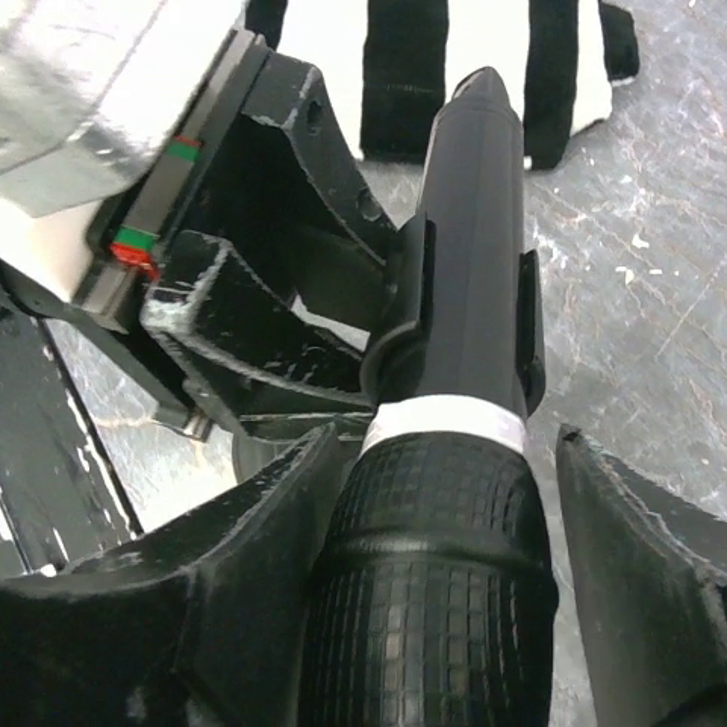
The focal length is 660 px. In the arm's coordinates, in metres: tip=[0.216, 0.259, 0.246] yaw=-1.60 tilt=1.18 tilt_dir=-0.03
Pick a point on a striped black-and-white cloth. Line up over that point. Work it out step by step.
Striped black-and-white cloth: at (394, 49)
Going straight down, the gripper lands at: (456, 514)
Error right in the image ≈ -0.039 m
Error up in the image ≈ 0.295 m
Image right, in the arm's axes = (cos(yaw), sin(yaw)) = (cos(-1.60), sin(-1.60)) = (-0.029, -1.000)
Image up, in the arm's axes = (-sin(yaw), cos(yaw)) = (1.000, -0.029)
Move = error right × image right + error up × image up = -0.039 × (-0.029, -1.000) + 0.295 × (1.000, -0.029) = (0.296, 0.030) m
Target = tip + move = (0.216, 0.259) + (0.296, 0.030) = (0.512, 0.289) m
Distance to move = √(0.296² + 0.030²) = 0.298 m
Lined up before moving (within 0.02 m)? 0.298 ≥ 0.02, so no
